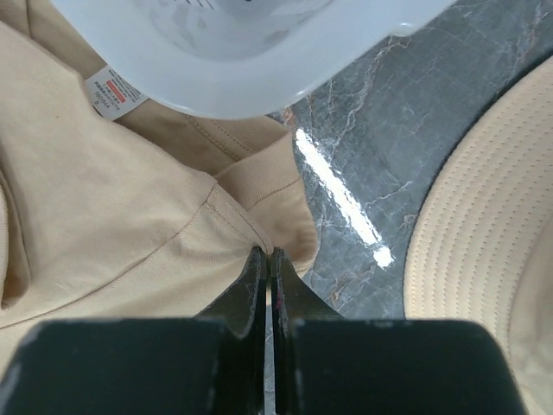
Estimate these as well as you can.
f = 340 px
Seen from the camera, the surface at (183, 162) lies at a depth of 18 centimeters.
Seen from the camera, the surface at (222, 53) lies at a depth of 9 centimeters.
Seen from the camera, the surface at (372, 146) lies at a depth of 20 centimeters.
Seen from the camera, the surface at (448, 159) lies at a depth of 20 centimeters.
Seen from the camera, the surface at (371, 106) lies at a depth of 19 centimeters.
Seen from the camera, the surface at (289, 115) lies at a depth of 19 centimeters.
